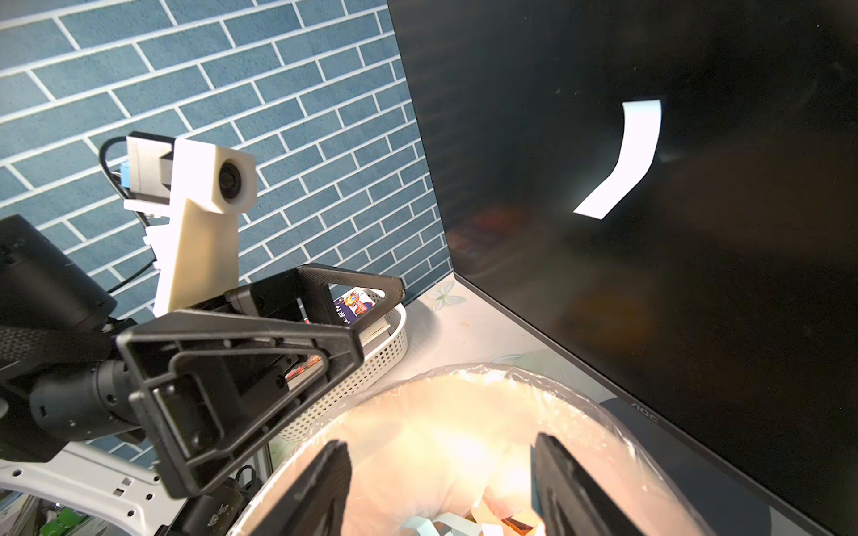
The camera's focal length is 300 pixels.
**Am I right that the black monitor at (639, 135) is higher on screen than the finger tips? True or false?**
True.

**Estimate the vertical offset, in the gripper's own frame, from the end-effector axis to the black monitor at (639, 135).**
7.9 cm up.

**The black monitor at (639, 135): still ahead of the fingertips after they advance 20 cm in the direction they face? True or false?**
False.

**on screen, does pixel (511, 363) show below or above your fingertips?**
Above.

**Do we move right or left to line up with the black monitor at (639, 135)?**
right

